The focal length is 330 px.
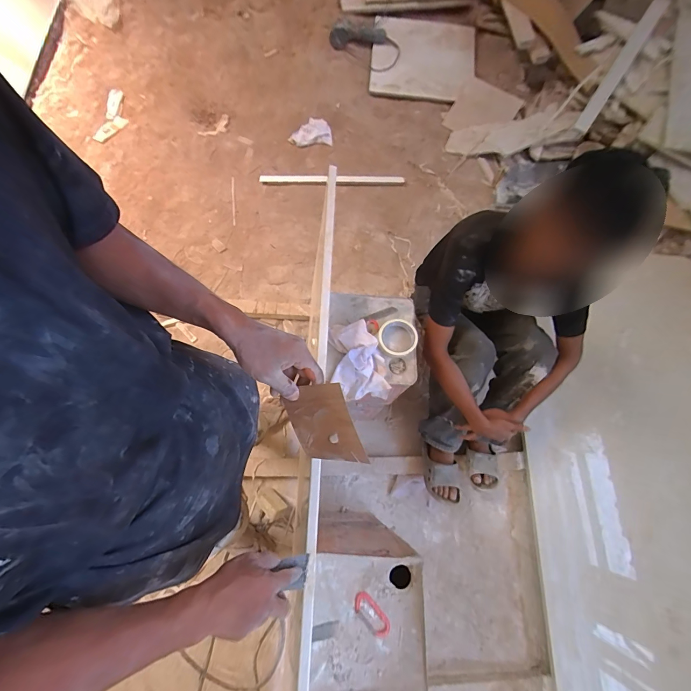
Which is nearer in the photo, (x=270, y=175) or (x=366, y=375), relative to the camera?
(x=366, y=375)

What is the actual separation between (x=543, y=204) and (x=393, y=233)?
899 mm

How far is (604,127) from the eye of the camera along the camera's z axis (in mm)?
1533

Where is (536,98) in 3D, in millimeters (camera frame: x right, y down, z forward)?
(936, -1213, 1639)

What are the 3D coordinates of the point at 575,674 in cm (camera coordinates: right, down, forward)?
(72.2, 103.4, 103.1)

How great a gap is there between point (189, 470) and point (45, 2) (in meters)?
2.68

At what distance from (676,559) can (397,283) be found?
1362mm

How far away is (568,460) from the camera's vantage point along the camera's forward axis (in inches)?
46.75

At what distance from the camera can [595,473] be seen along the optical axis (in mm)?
1179

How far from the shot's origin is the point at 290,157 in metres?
1.65

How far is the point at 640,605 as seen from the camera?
1.06 meters

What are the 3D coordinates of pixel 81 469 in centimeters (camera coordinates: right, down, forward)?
(-20.1, 9.4, 25.4)

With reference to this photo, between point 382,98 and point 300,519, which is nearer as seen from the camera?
point 300,519

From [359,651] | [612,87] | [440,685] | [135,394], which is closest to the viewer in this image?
[135,394]

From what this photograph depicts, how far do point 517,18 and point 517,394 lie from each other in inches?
74.59

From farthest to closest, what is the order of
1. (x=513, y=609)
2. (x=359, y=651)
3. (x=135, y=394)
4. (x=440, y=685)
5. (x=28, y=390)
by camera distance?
(x=513, y=609) → (x=440, y=685) → (x=359, y=651) → (x=135, y=394) → (x=28, y=390)

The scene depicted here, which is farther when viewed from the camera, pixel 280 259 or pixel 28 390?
pixel 280 259

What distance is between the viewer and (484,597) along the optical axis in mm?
1077

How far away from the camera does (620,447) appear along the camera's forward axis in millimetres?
1219

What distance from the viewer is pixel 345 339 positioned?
777 mm

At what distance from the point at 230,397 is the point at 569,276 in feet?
2.18

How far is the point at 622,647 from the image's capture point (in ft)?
3.31

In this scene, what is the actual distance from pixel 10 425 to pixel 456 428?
100.0 centimetres
